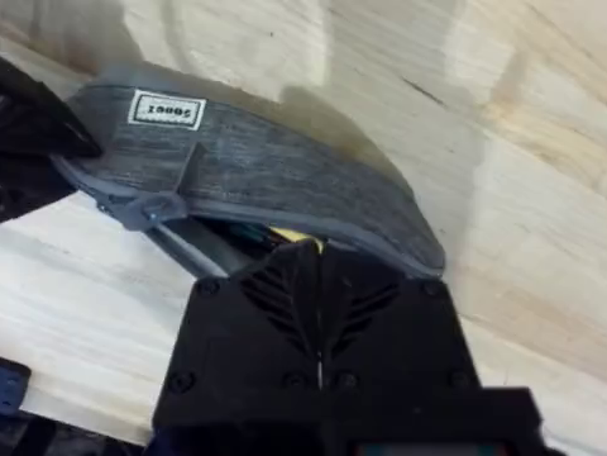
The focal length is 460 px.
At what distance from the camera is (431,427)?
0.096 meters

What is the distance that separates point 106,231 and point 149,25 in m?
0.151

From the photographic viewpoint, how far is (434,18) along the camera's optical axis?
24.7cm

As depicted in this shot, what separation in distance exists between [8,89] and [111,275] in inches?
8.13

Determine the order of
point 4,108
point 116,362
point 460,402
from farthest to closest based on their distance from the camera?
point 116,362 > point 4,108 > point 460,402

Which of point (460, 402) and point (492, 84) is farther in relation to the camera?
point (492, 84)

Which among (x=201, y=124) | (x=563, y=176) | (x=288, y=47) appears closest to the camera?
(x=201, y=124)

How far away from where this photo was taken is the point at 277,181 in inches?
8.73

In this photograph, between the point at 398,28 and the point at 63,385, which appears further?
the point at 63,385

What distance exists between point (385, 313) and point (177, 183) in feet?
0.399

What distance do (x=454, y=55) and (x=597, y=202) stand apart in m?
0.146

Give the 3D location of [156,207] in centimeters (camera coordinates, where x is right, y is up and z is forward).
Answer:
(-6.7, 1.0, 21.2)

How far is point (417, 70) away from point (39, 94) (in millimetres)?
192

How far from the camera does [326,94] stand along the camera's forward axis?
0.274 meters

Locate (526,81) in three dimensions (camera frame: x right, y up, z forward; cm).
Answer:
(12.9, 8.5, 26.3)

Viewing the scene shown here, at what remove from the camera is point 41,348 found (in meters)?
0.413

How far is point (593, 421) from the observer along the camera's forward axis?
0.437 metres

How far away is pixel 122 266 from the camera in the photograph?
356 mm

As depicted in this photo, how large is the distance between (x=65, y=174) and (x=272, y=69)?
0.125 m

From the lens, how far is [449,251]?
13.13 inches

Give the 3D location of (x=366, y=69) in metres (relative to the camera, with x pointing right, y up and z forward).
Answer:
(0.036, 0.092, 0.265)

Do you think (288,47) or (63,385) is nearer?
(288,47)

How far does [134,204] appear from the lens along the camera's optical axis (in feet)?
0.692
